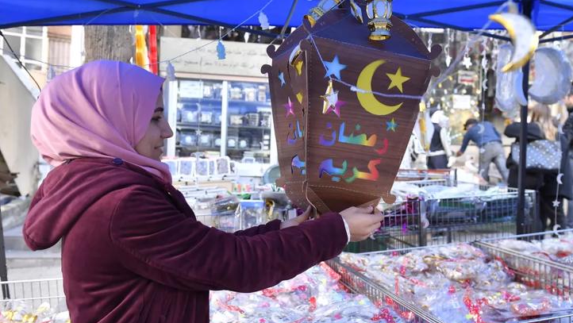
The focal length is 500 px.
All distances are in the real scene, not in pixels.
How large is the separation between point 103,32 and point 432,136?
4.93 m

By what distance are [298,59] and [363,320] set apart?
0.97m

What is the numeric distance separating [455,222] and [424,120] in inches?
106

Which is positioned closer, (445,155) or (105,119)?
(105,119)

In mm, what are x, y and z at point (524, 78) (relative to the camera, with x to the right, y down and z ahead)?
(1898, -657, 3873)

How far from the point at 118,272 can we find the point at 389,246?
3.00 metres

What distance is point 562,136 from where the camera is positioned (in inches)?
198

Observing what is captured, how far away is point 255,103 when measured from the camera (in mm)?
9229

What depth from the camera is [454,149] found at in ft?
43.4

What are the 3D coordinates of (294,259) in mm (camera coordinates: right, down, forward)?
(19, 221, 1111)

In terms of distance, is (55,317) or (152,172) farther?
(55,317)

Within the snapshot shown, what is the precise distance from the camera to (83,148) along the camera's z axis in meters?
1.10

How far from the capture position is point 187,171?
5.59 m

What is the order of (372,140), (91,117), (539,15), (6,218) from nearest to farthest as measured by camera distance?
(91,117) → (372,140) → (539,15) → (6,218)

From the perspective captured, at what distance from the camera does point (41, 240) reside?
1125 mm

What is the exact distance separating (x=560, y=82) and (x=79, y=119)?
391 centimetres

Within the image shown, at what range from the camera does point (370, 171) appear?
1.40 m

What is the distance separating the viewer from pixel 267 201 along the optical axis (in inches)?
142

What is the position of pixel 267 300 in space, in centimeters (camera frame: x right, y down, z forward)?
(-8, 58, 209)

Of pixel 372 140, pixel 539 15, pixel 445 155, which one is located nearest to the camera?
pixel 372 140

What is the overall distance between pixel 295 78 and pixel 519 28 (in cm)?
61

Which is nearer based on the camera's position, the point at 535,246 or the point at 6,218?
the point at 535,246

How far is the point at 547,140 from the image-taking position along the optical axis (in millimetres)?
4818
